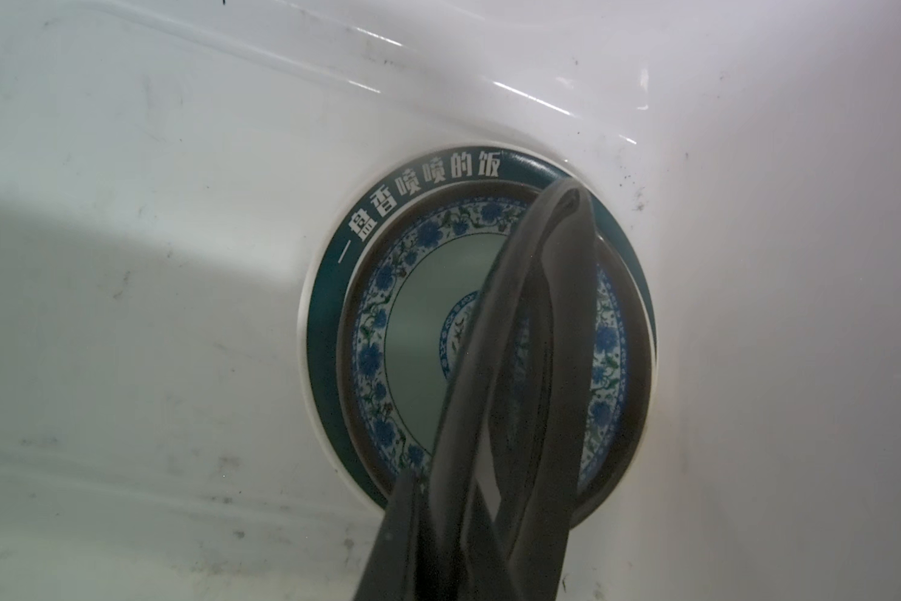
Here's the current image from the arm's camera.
<question>The black plate at [636, 410] is the target. Which way does the blue patterned plate at [405, 341] have to move in the image to reach it, right or left? Format: JSON</question>
<answer>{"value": "right"}</answer>
<question>Is the teal-banded plate at [323, 304] close enough for the gripper's fingertips, given they can travel 6 cm at most? Format: JSON</question>
<answer>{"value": false}</answer>
<question>To put the teal-banded plate at [323, 304] at the black plate at [636, 410], which way in the frame must it move? Answer with up or down. Format: JSON</question>
<answer>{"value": "down"}</answer>
